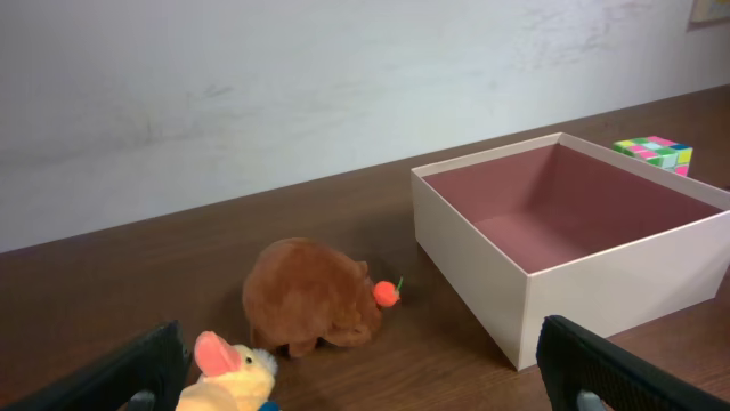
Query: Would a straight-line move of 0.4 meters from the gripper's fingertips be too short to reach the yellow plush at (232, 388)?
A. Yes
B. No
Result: B.
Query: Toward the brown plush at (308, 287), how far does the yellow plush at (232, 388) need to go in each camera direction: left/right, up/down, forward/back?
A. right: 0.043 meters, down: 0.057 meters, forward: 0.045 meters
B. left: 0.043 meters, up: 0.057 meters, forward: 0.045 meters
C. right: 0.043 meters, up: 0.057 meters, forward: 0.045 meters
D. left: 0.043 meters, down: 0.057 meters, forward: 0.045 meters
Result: C.
